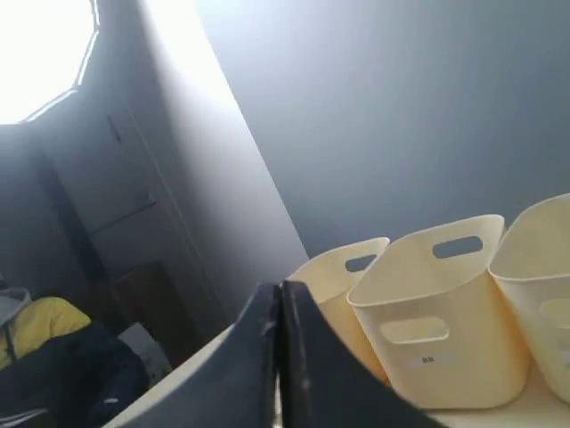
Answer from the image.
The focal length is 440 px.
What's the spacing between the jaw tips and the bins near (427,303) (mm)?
Distance is 392 mm.
